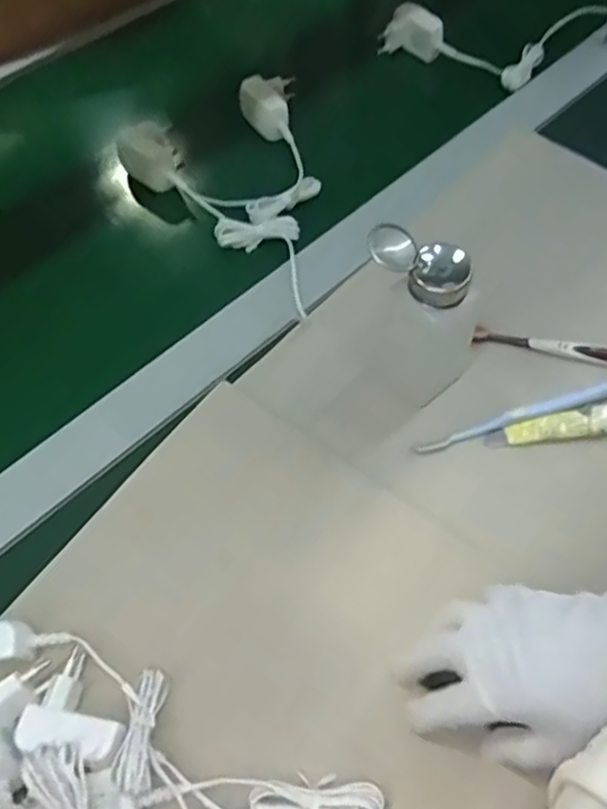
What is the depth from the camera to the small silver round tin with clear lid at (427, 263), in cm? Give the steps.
Edge pixels: (368, 248), (470, 284)
True span across the view ≈ 6.9 cm
Apparent span = sqrt((470 - 368)^2 + (284 - 248)^2) = 108 px
Focal length ≈ 660 px
Depth = focal length * true span / apparent span = 660 * 6.9 / 108 = 42.2 cm
